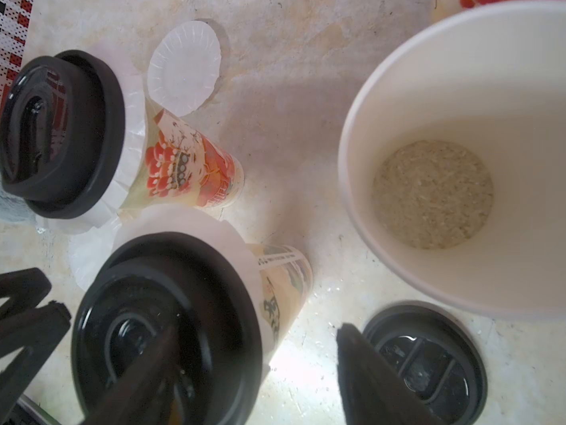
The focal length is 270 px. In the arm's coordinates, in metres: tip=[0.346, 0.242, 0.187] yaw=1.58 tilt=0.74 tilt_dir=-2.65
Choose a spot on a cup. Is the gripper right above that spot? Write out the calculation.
Cup: pixel (513, 82)
Spot straight below the gripper: (258, 348)
Gap right in the image ~ 0.094 m
Gap up in the image ~ 0.092 m
Image right, in the arm's axes = (cos(yaw), sin(yaw)) = (cos(1.58), sin(1.58)) = (-0.009, 1.000)
Image up, in the arm's axes = (-sin(yaw), cos(yaw)) = (-1.000, -0.009)
Move = gap right * image right + gap up * image up = 0.094 * (-0.009, 1.000) + 0.092 * (-1.000, -0.009) = (-0.093, 0.093) m
New position = tip + move = (0.346, 0.242) + (-0.093, 0.093) = (0.253, 0.335) m
Length of the move = sqrt((-0.093)**2 + 0.093**2) = 0.132 m
Lined up (within 0.02 m)? 0.132 >= 0.02, so no
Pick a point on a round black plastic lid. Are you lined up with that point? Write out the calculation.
Round black plastic lid: pixel (418, 339)
Spot straight below the gripper: (258, 348)
Gap right in the image ~ 0.069 m
Gap up in the image ~ -0.032 m (measured parallel to the ground, though from here the point appears above the landing spot)
Image right, in the arm's axes = (cos(yaw), sin(yaw)) = (cos(1.58), sin(1.58)) = (-0.009, 1.000)
Image up, in the arm's axes = (-sin(yaw), cos(yaw)) = (-1.000, -0.009)
Move = gap right * image right + gap up * image up = 0.069 * (-0.009, 1.000) + (-0.032) * (-1.000, -0.009) = (0.031, 0.069) m
New position = tip + move = (0.346, 0.242) + (0.031, 0.069) = (0.377, 0.311) m
Length of the move = sqrt(0.031**2 + 0.069**2) = 0.076 m
Lined up (within 0.02 m)? 0.076 >= 0.02, so no
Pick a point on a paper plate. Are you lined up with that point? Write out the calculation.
Paper plate: pixel (184, 68)
Spot straight below the gripper: (258, 348)
Gap right in the image ~ -0.171 m
Gap up in the image ~ 0.247 m
Image right, in the arm's axes = (cos(yaw), sin(yaw)) = (cos(1.58), sin(1.58)) = (-0.009, 1.000)
Image up, in the arm's axes = (-sin(yaw), cos(yaw)) = (-1.000, -0.009)
Move = gap right * image right + gap up * image up = -0.171 * (-0.009, 1.000) + 0.247 * (-1.000, -0.009) = (-0.245, -0.173) m
New position = tip + move = (0.346, 0.242) + (-0.245, -0.173) = (0.101, 0.069) m
Length of the move = sqrt((-0.245)**2 + (-0.173)**2) = 0.300 m
Lined up (within 0.02 m)? 0.300 >= 0.02, so no
